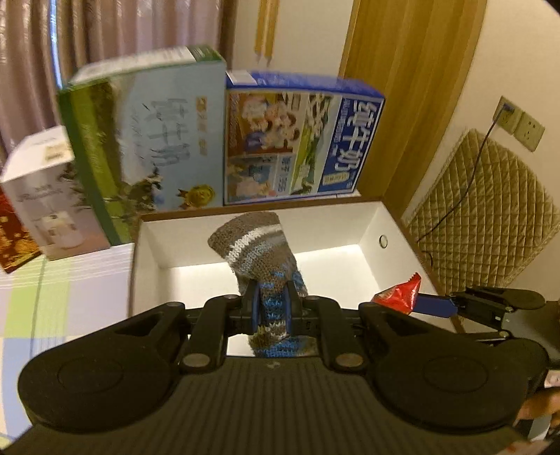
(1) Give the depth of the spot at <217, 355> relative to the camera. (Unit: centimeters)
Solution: 6.2 centimeters.
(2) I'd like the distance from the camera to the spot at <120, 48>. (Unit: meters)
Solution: 0.800 meters.
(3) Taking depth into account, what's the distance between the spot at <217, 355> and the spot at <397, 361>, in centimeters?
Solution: 4.8 centimeters.
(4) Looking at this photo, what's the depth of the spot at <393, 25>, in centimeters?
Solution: 38.5 centimeters.
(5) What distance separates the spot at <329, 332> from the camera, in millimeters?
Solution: 74 millimeters.
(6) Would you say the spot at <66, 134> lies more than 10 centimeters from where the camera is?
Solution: Yes.
